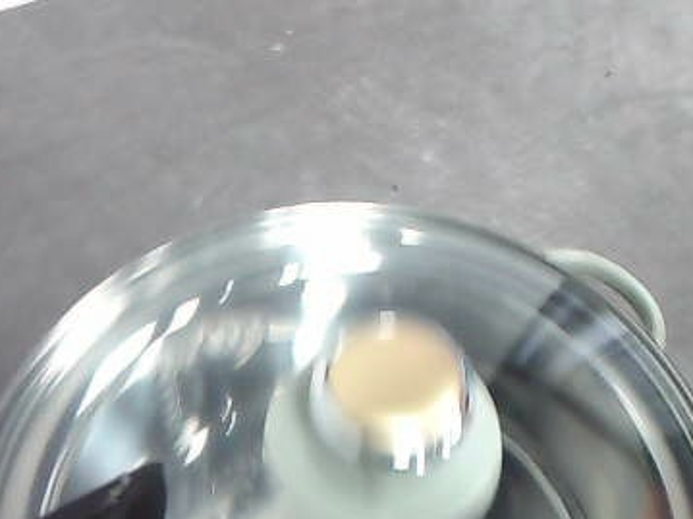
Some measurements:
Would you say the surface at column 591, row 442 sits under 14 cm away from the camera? no
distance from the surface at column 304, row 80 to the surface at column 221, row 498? About 36.7 cm.
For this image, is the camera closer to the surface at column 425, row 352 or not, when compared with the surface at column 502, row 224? yes
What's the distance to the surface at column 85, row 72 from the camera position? 64.1 cm.
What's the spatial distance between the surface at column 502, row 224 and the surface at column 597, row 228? 6.5 cm
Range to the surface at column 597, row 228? Looks like 57.2 cm.
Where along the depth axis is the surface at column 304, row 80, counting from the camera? Its depth is about 65.7 cm.
